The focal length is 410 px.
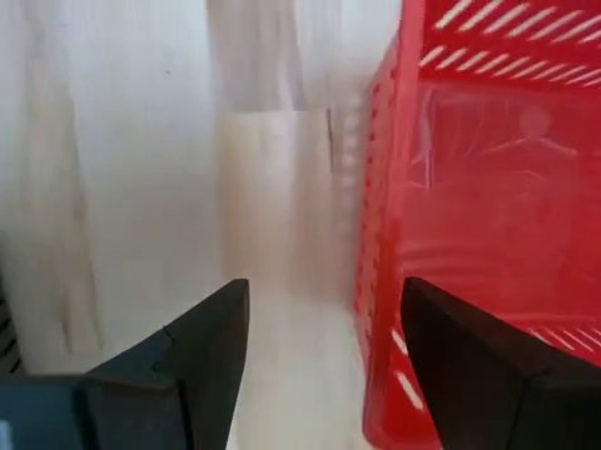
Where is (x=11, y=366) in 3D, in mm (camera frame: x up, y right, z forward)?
(-45, -91, 122)

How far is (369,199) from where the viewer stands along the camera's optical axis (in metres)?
0.141

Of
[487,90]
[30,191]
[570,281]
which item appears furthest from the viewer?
[570,281]

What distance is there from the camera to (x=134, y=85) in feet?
0.419

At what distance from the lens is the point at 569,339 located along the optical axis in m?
0.162

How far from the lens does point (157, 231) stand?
0.439ft

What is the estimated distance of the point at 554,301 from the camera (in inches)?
6.69

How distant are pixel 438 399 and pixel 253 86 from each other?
10.8 cm

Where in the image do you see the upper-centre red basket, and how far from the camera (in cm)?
(534,214), 16.3 cm

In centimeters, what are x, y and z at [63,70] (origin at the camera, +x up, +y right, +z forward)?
(4.9, -7.4, 12.3)

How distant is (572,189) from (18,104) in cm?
20.3

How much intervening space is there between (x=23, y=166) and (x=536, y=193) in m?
0.185

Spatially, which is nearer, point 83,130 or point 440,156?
point 83,130

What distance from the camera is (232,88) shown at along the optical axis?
0.442 ft

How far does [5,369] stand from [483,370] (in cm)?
13.2

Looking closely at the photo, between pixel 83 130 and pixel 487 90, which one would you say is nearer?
pixel 83 130

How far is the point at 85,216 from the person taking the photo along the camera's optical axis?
0.421ft

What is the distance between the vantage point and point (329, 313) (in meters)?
0.150
